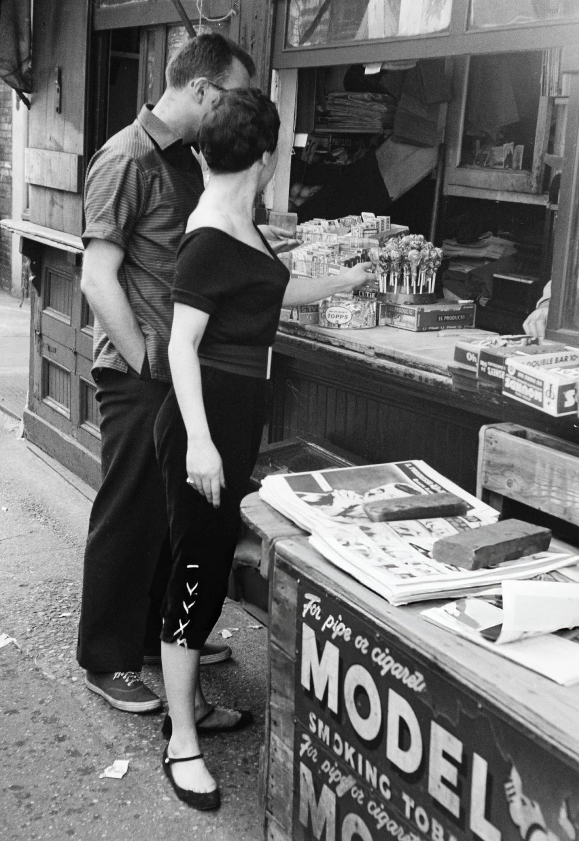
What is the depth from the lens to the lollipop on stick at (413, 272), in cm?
341.4
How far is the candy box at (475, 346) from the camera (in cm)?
263.3
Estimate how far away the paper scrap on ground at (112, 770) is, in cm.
293.8
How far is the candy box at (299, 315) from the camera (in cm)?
345.9
